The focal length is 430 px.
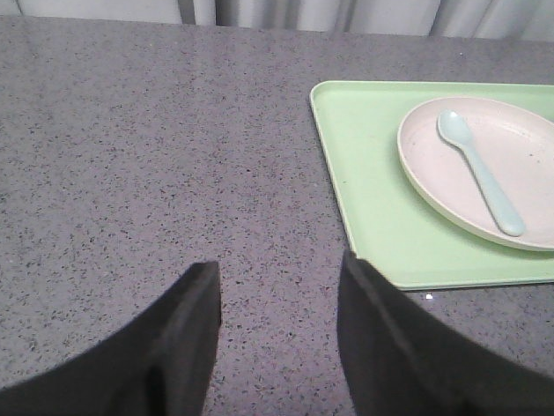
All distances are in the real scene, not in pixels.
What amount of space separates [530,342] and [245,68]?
1.291 ft

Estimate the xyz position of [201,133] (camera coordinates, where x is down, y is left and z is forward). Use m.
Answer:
(-0.074, 0.075, 0.425)

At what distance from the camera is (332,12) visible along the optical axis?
580 mm

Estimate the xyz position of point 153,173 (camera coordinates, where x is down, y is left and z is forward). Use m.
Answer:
(-0.031, 0.110, 0.385)

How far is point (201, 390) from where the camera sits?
100 millimetres

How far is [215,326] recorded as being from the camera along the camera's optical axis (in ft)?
0.373

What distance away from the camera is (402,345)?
0.255 feet

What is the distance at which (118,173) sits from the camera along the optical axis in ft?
1.251

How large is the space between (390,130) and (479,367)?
0.411 m

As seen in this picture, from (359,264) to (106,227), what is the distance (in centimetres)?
27.6

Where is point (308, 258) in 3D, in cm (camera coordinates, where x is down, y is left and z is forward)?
(4.0, -2.5, 34.2)

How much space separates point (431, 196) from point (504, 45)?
389 mm

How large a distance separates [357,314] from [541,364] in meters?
0.273

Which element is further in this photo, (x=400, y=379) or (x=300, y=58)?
(x=300, y=58)

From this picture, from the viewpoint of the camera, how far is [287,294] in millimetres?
320

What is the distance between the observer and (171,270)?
32.4cm

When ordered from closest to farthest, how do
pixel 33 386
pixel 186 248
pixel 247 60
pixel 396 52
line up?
pixel 33 386 → pixel 186 248 → pixel 247 60 → pixel 396 52

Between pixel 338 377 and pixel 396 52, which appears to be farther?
pixel 396 52

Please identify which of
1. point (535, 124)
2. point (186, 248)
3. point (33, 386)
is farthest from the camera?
point (535, 124)

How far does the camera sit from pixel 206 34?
1.807 ft

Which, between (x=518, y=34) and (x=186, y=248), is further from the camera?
(x=518, y=34)

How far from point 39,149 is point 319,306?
11.14 inches

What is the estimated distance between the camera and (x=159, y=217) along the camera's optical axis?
1.163ft
